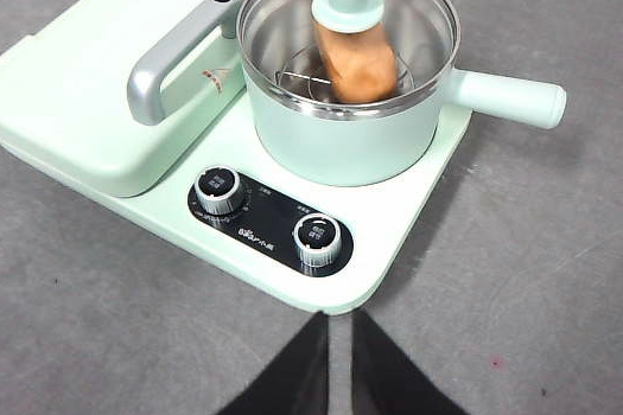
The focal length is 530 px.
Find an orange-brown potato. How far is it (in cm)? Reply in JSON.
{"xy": [358, 59], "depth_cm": 37.5}
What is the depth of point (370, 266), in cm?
37.8
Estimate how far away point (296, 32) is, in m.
0.424
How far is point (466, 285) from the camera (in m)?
0.429
